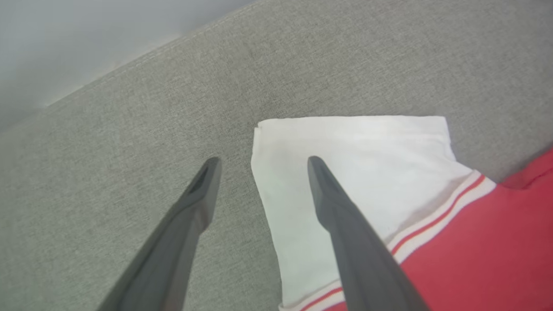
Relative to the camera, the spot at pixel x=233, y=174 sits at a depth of 0.152 m.
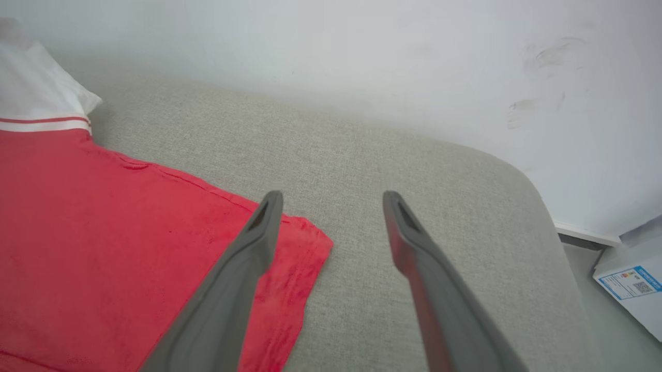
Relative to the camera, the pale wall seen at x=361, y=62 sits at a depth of 0.461 m.
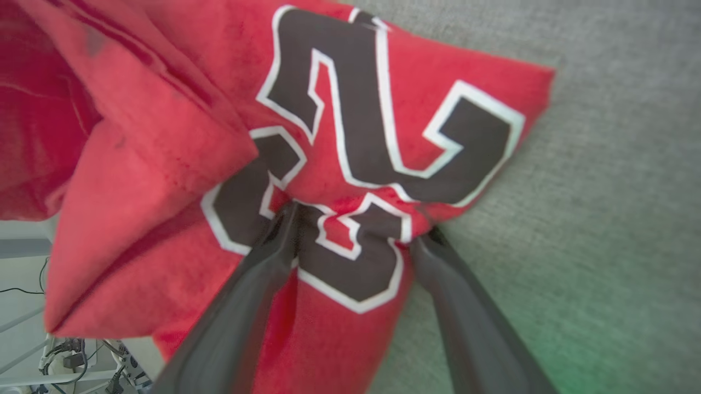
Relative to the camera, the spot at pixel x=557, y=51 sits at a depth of 0.061 m.
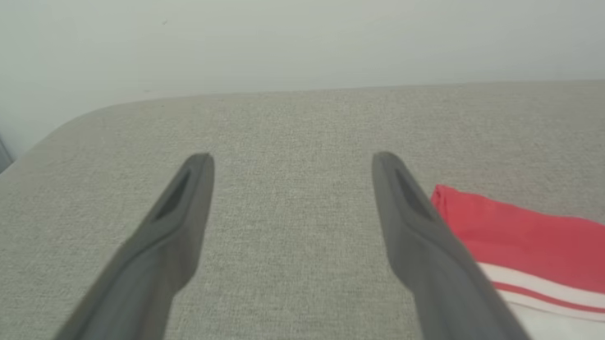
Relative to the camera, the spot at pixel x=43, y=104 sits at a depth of 0.734 m.
